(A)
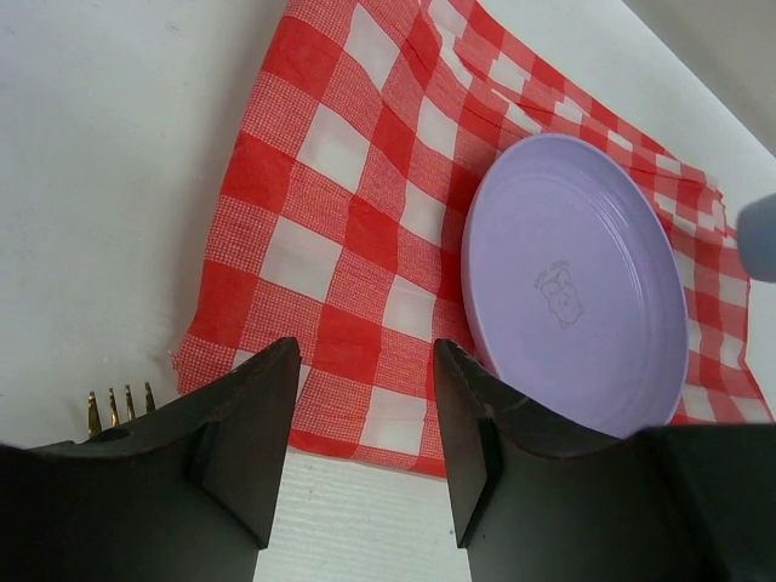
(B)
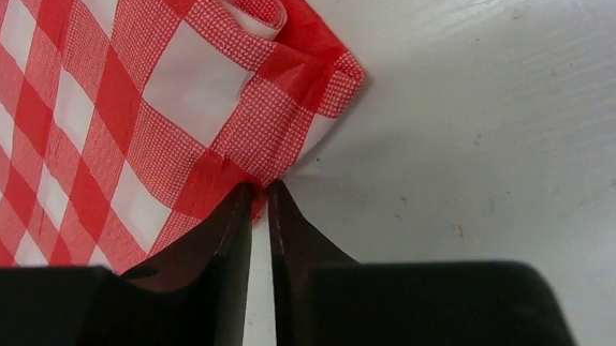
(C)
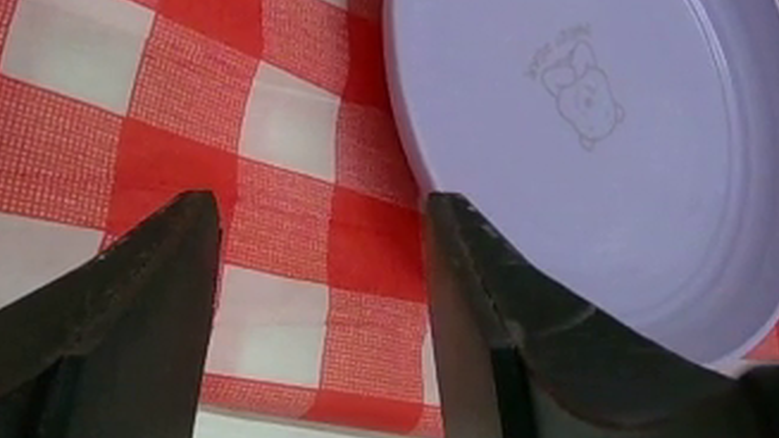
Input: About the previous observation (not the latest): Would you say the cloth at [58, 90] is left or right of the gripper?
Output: left
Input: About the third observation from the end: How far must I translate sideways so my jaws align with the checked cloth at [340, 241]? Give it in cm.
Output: left 1.6 centimetres
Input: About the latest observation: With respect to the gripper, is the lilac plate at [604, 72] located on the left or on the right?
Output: right
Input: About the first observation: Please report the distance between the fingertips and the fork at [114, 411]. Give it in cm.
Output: 10.2 centimetres
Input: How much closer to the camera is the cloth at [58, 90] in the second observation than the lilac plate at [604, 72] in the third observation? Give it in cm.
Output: 13.6 centimetres
